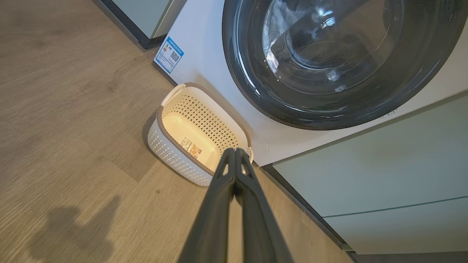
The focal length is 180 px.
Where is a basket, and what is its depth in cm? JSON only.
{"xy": [195, 130], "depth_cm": 66.8}
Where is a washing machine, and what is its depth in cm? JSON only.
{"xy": [317, 68], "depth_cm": 48.5}
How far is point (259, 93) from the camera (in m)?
0.530
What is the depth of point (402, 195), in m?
0.651
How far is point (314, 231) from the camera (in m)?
0.966
